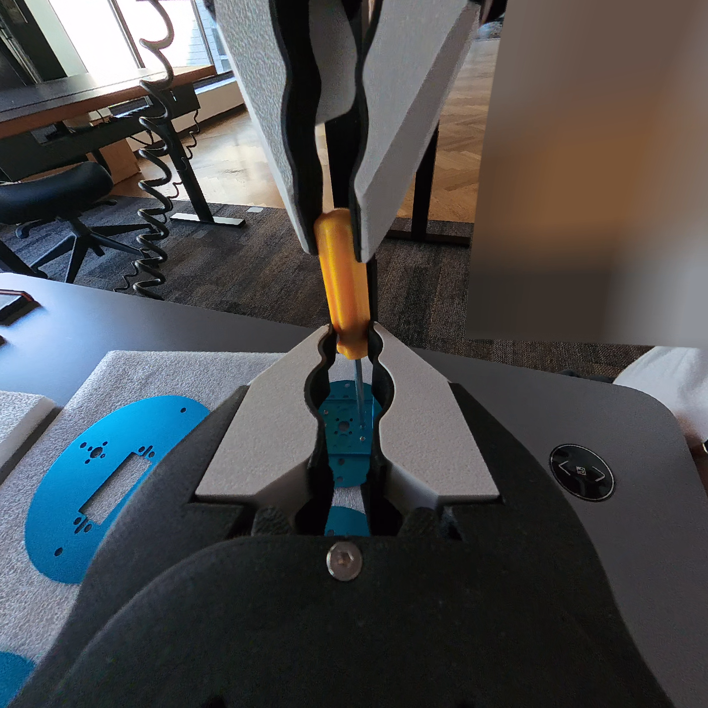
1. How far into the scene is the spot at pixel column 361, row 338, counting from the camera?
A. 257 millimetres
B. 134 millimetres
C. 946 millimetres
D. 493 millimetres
B
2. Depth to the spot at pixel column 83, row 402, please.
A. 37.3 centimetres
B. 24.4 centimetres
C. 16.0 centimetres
B
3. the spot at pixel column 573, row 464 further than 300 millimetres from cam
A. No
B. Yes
A
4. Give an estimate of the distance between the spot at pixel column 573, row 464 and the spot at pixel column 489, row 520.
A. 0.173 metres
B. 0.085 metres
A
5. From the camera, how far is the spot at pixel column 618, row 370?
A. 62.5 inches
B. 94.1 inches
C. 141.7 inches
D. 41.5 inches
D
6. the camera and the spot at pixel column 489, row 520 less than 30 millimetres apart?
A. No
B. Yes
A
